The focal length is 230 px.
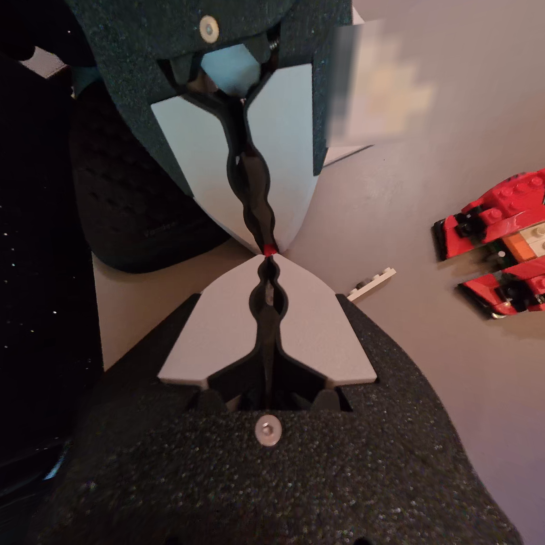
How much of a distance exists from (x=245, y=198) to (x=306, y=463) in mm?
110

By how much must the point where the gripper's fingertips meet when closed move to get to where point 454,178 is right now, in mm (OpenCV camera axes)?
(122, -53, 8)

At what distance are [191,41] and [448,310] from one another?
6.79 inches

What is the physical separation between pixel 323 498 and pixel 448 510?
0.070 ft

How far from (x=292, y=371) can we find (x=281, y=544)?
0.04 metres

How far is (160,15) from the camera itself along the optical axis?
0.235ft

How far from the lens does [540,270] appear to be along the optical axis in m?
0.11

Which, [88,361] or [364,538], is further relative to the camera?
[88,361]

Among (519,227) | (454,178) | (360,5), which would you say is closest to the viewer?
(519,227)

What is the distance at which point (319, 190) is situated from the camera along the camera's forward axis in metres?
0.16

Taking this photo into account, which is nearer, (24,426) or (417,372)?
(417,372)

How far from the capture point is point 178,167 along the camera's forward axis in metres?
0.11

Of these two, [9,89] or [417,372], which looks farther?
[9,89]

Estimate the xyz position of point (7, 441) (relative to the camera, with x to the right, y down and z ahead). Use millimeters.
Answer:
(-181, 116, 156)

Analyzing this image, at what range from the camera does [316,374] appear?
65 millimetres

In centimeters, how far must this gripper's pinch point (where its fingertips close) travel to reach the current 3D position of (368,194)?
8.2

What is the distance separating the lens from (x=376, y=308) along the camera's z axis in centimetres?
13.9

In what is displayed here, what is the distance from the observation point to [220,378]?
65mm

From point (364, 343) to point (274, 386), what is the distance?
8.1 centimetres

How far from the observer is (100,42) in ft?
0.26

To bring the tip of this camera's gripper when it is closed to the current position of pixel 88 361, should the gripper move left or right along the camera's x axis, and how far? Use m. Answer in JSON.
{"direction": "left", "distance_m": 0.135}

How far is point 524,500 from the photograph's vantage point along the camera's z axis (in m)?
0.11

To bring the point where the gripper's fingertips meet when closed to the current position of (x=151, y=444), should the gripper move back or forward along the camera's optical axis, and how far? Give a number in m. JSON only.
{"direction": "back", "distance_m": 0.096}

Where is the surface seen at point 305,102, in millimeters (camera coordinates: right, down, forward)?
(13, -66, 88)

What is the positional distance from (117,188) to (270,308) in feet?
0.45

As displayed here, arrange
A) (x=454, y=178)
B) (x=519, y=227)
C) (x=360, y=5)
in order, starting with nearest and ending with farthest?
(x=519, y=227), (x=454, y=178), (x=360, y=5)

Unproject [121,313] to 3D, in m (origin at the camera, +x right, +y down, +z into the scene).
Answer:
(-0.106, 0.029, 0.160)
